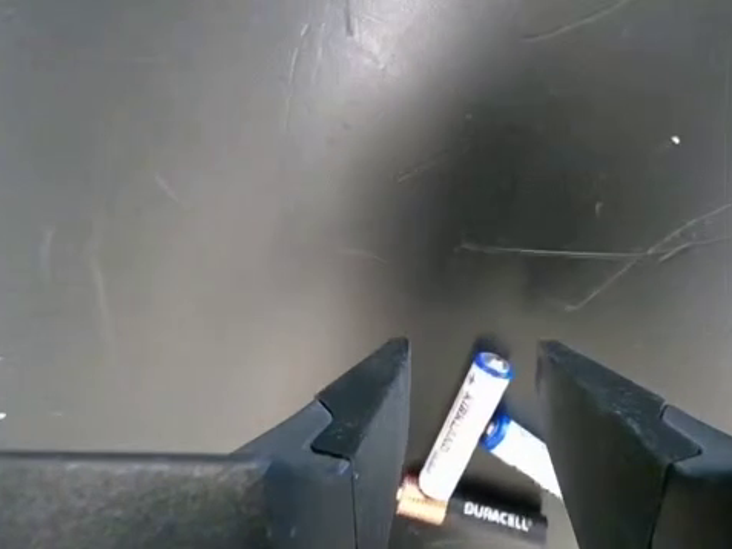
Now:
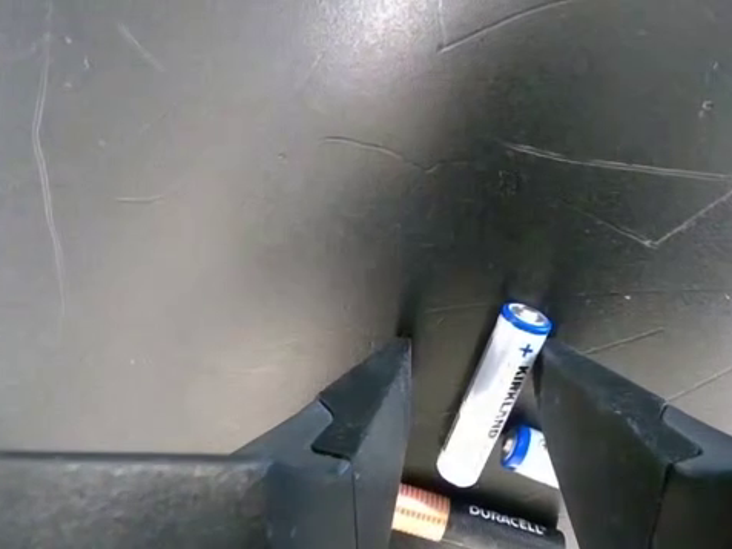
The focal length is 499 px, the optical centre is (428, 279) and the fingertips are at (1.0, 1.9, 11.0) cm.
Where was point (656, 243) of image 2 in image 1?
[577, 307]
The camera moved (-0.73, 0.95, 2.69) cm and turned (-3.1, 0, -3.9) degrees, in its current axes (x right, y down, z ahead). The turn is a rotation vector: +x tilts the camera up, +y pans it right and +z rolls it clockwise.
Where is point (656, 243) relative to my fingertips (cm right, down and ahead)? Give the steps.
Same point in image 1: (577, 307)
Lens distortion: small
Without the rotation = (577, 307) rotated by (3.1, 0, 3.9) degrees = (575, 290)
Disparity in x = 575 - 656 = -81 px
Pixels from centre = 575 - 428 = 147 px
Depth = (focal length * move right - pixels from centre * move ahead) / disparity = (499 * (-0.73) - 147 * 2.69) / (-81) = (-364.27 - 395.43) / (-81) = -759.7 / (-81) = 9.4 cm
Right of the camera = (x - centre x) * depth / focal length = (656 - 428) * 9.4 / 499 = 4.3 cm
Down from the camera = (y - centre y) * depth / focal length = (243 - 279) * 9.4 / 499 = -0.7 cm
From the fingertips = (right, down, depth) - fingertips = (4.3, -0.7, 9.4) - (1.0, 1.9, 11.0) = (3.3, -2.6, -1.6) cm
If I closed now, would that point be between the fingertips? no
